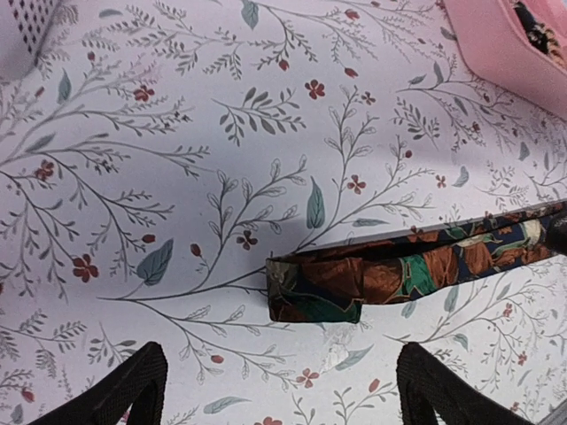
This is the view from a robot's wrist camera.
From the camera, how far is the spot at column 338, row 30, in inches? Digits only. 9.3
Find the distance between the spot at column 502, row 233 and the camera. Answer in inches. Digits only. 9.1
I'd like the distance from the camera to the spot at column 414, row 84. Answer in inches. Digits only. 9.6
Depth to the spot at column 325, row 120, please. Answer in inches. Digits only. 8.5
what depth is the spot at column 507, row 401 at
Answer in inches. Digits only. 8.6
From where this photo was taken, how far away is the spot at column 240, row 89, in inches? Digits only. 8.1
